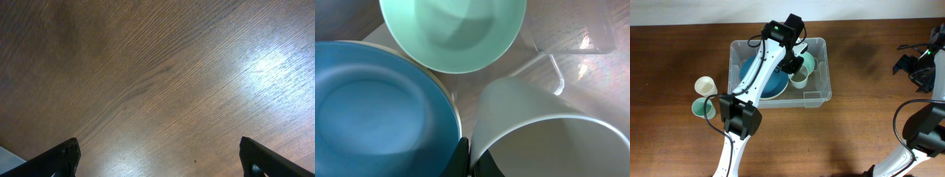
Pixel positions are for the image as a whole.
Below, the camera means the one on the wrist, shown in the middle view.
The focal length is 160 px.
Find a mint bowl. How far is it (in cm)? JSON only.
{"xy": [453, 29], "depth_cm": 18.6}
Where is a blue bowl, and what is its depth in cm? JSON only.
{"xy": [374, 108], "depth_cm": 19.7}
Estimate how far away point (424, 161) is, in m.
0.217
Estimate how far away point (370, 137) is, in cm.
20.8
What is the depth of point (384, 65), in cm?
16.3
